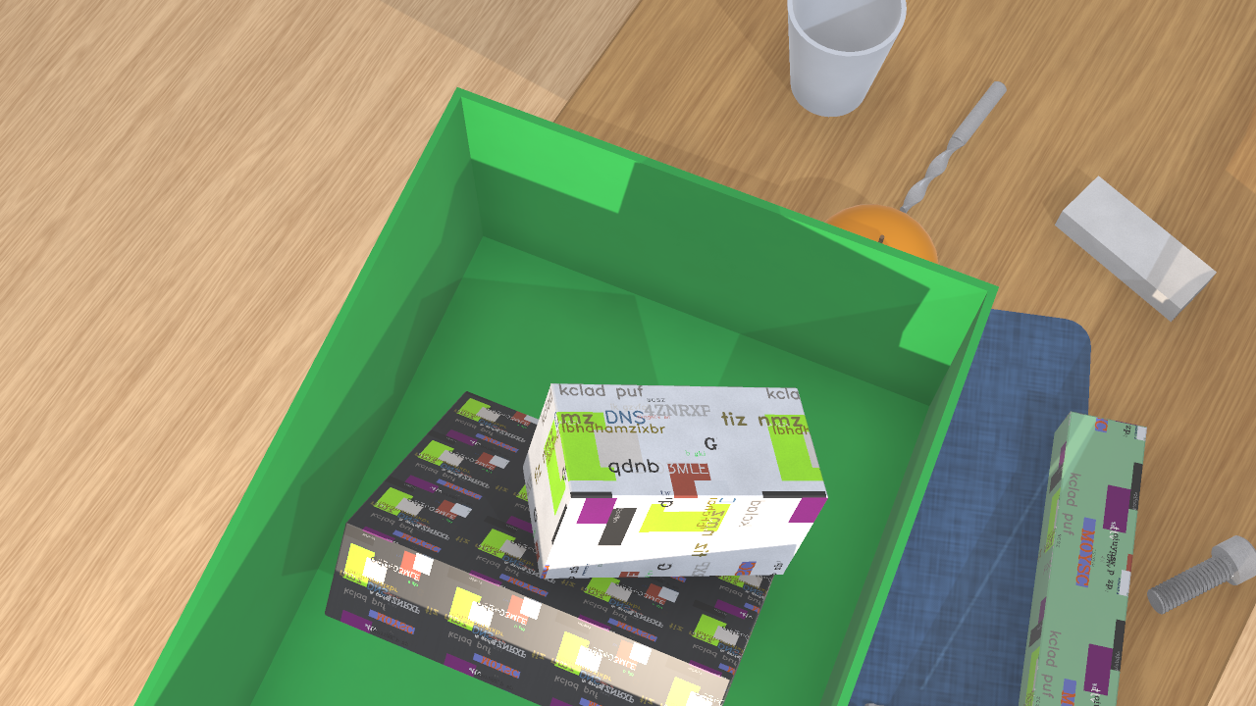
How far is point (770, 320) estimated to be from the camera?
0.982 meters

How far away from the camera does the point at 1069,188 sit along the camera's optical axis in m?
1.061

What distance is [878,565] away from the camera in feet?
2.882

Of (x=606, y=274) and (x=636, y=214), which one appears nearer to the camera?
(x=636, y=214)

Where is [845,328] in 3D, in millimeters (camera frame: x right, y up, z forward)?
(123, 14, 952)

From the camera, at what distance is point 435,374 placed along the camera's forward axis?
3.300ft

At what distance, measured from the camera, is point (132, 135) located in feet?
6.609

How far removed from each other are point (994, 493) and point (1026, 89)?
0.277m

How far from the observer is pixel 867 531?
0.972 m

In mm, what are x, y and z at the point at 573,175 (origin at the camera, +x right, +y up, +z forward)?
(-30, 97, 915)

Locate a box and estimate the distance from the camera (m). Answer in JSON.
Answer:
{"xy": [492, 602], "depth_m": 0.808}

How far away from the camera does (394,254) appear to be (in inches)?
34.53

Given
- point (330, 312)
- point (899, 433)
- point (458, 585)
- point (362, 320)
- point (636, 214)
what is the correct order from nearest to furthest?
point (458, 585) < point (362, 320) < point (636, 214) < point (899, 433) < point (330, 312)

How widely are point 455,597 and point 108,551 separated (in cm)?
112.1

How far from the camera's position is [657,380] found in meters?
1.006

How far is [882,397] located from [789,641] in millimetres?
159

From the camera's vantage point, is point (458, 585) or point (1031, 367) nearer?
point (458, 585)

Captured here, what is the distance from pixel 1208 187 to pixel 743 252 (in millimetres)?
340
